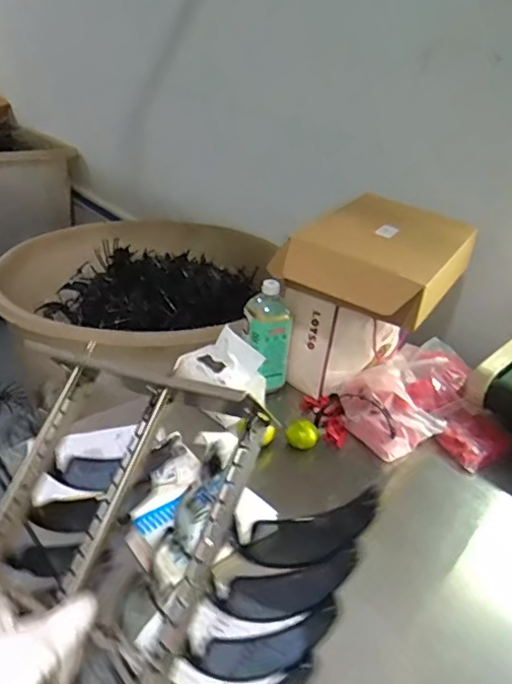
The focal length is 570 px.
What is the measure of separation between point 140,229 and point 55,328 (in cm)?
80.3

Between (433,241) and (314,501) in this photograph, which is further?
(433,241)

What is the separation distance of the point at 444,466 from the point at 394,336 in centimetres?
31.4

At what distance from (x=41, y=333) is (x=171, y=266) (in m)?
0.481

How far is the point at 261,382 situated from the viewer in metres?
1.038

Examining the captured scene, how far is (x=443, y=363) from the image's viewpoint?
3.754 feet

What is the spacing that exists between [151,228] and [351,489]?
1.326 m

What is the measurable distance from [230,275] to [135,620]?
149.5cm

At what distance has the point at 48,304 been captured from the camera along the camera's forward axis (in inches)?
69.54

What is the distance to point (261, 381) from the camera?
1.040m

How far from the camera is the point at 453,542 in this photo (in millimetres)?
876

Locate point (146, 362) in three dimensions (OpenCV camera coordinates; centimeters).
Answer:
(-24.7, 4.7, 129.1)

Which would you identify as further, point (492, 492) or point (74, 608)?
point (492, 492)

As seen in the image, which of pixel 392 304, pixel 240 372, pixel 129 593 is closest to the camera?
pixel 129 593

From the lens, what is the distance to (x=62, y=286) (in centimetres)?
177.8

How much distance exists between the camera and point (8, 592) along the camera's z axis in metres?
0.346

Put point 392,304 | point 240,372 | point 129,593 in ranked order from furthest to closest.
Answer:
point 240,372, point 392,304, point 129,593

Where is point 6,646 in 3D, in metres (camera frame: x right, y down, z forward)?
(-0.123, 0.150, 0.285)

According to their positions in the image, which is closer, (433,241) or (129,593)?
(129,593)

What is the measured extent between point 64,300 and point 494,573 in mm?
1387

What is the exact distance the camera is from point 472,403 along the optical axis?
1078 millimetres

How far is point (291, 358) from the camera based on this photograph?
1090 mm

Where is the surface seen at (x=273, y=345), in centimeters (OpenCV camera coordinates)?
(3.2, 0.6, 105.5)
